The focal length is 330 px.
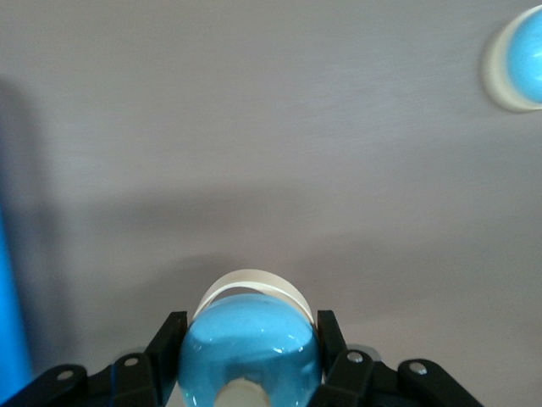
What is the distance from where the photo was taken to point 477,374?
25.4 centimetres

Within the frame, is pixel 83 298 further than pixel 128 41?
Yes

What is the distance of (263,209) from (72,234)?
13.9 cm

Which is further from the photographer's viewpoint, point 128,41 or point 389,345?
point 389,345

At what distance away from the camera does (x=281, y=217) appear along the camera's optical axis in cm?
23.4

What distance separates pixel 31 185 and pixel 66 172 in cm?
2.7

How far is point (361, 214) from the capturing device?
23.4 cm

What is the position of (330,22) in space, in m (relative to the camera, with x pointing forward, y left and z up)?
(0.215, -0.038, 0.121)

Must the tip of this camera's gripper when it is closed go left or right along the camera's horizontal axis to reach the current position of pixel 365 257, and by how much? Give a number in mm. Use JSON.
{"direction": "right", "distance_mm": 78}

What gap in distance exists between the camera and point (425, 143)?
8.96 inches

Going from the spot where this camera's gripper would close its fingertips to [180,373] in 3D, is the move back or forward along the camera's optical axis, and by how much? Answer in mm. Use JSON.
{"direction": "back", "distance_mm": 37}

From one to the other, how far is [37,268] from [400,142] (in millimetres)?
276

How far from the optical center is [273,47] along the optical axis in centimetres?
21.7

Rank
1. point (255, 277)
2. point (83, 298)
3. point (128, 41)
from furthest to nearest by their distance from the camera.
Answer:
point (83, 298)
point (128, 41)
point (255, 277)

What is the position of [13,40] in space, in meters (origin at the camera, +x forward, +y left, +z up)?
(0.214, 0.170, 0.108)

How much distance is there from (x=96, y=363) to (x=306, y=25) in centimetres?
29.0

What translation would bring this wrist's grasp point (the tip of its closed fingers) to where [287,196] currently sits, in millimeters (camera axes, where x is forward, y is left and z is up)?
(68, -21, 66)

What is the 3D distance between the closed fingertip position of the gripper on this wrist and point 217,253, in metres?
0.08

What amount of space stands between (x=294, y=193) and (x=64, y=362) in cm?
21.8

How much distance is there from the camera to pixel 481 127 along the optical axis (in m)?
0.23

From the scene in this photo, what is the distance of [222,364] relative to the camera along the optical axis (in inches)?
4.63

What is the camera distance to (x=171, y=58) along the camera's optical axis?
21.7 cm

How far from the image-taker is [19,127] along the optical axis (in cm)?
22.2

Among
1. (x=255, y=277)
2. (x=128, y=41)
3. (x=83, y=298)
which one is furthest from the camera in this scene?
(x=83, y=298)

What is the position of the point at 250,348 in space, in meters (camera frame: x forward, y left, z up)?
(0.118, 0.008, -0.052)

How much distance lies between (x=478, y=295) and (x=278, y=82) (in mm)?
215
